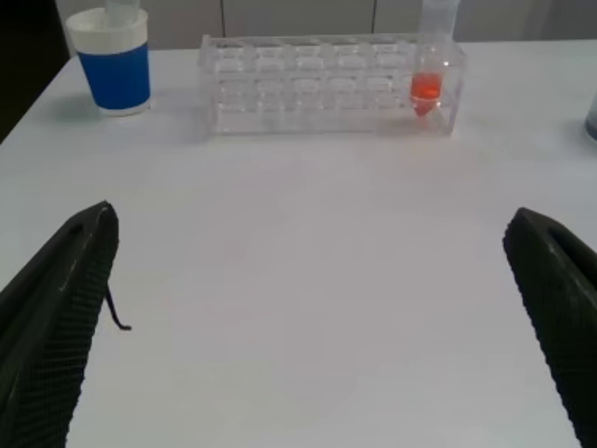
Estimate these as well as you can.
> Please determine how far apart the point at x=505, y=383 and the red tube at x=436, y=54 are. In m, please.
0.301 m.
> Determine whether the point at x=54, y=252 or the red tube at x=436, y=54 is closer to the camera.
The point at x=54, y=252.
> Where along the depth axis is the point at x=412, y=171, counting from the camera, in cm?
45.1 cm.
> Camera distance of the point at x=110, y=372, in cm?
28.6 cm.
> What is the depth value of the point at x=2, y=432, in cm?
6.5 cm.
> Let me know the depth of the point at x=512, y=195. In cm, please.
42.7 cm.
